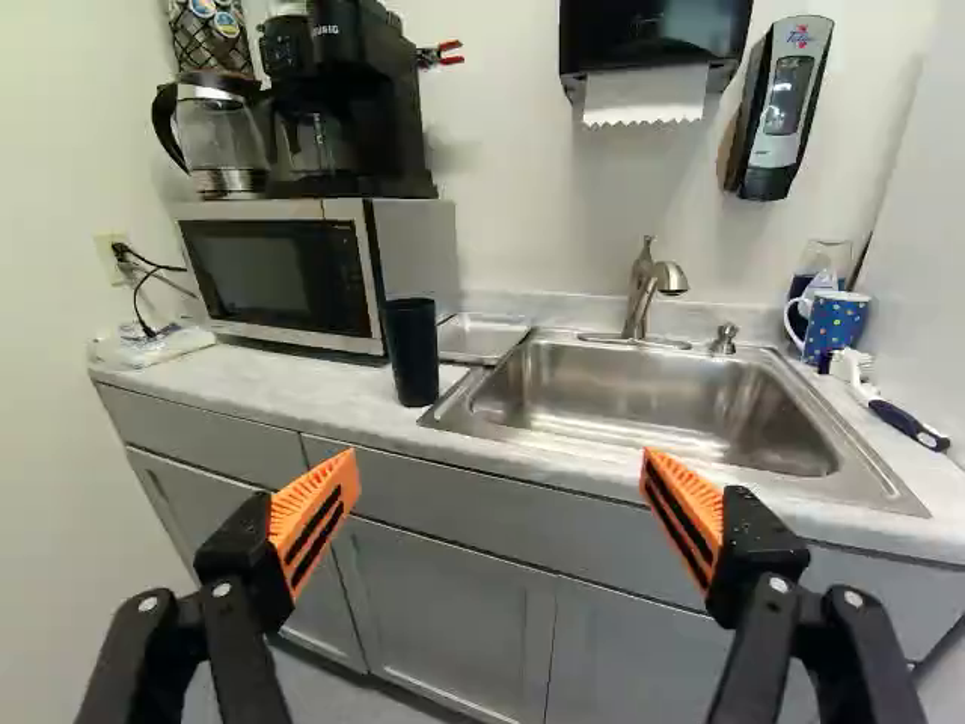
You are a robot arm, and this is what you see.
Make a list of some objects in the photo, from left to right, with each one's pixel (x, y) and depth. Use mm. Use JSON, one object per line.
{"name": "glass electric kettle", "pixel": [205, 121], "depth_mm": 705}
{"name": "silver microwave", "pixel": [317, 273], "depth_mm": 706}
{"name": "black coffee maker", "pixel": [344, 119], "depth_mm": 728}
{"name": "black cup", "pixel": [409, 325], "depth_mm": 544}
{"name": "metal tray", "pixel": [475, 338], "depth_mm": 936}
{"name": "black paper towel dispenser", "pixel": [596, 35], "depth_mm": 587}
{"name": "metal faucet", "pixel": [650, 276], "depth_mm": 741}
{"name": "stainless steel sink", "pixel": [747, 417], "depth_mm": 770}
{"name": "clear drinking glass", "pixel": [817, 255], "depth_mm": 734}
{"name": "blue polka dot mug", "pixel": [836, 319], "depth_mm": 674}
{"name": "dish brush", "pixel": [854, 367], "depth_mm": 645}

